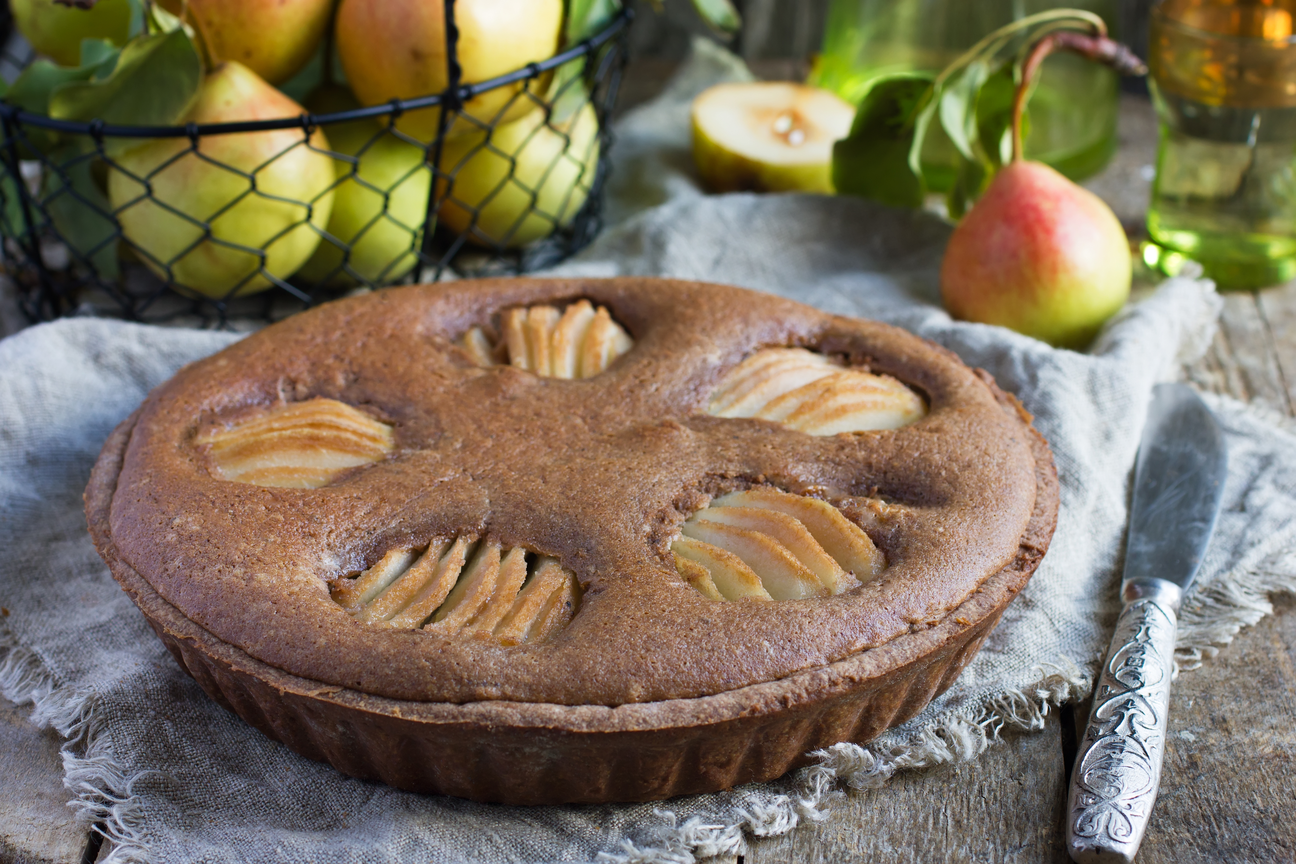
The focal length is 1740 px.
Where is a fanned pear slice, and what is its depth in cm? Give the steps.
Pixel: (813, 395)
Opposite edges: (719, 385), (924, 408)
Apparent size = √((924 − 719)² + (408 − 385)²) = 206 px
Real size ≈ 6.5 cm
Distance from the camera = focal length × real size ÷ apparent size = 1740 × 6.5 ÷ 206 = 54.9 cm
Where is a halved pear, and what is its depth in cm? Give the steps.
Pixel: (767, 136)
Opposite edges: (694, 140), (849, 131)
Apparent size = √((849 − 694)² + (140 − 131)²) = 155 px
Real size ≈ 6.9 cm
Distance from the camera = focal length × real size ÷ apparent size = 1740 × 6.9 ÷ 155 = 77.5 cm
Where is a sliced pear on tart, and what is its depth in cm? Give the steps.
Pixel: (465, 592)
Opposite edges: (331, 587), (580, 597)
Apparent size = √((580 − 331)² + (597 − 587)²) = 249 px
Real size ≈ 6.8 cm
Distance from the camera = focal length × real size ÷ apparent size = 1740 × 6.8 ÷ 249 = 47.5 cm
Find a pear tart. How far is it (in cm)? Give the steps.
Pixel: (576, 535)
Opposite edges: (93, 535), (1050, 527)
Apparent size = √((1050 − 93)² + (535 − 527)²) = 957 px
Real size ≈ 27.1 cm
Distance from the camera = focal length × real size ÷ apparent size = 1740 × 27.1 ÷ 957 = 49.3 cm
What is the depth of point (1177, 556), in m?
0.543
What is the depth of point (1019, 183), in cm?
64.6
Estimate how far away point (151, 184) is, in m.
0.605
